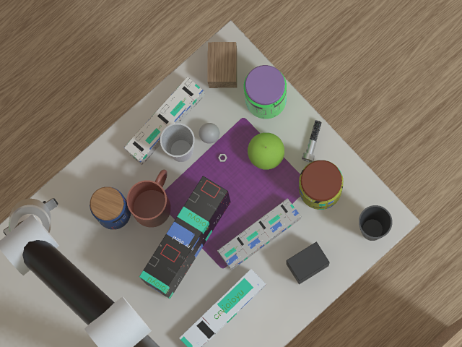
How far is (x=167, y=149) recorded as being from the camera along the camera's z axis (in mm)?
3045

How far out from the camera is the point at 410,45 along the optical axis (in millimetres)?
4047

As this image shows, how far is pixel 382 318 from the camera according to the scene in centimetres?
392.4

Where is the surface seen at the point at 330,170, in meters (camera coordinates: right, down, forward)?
(0.198, -0.006, 2.975)

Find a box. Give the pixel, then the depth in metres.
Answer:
(259,234), 3.025 metres

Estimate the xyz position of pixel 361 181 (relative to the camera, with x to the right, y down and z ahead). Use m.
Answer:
(0.267, 0.017, 3.076)

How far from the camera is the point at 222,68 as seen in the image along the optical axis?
307.0 centimetres

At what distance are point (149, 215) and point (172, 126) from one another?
201mm

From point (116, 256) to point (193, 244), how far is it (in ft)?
0.720

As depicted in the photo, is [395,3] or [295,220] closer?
[295,220]

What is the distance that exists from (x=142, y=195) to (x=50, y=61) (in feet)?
3.601

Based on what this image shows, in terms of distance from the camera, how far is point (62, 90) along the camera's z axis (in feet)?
13.324

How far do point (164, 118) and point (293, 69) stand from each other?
1.036 meters

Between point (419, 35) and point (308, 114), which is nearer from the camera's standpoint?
point (308, 114)

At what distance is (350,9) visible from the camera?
4.070m

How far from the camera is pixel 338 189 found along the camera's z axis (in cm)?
296.8

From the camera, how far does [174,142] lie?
3.100m

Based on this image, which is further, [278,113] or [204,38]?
[204,38]
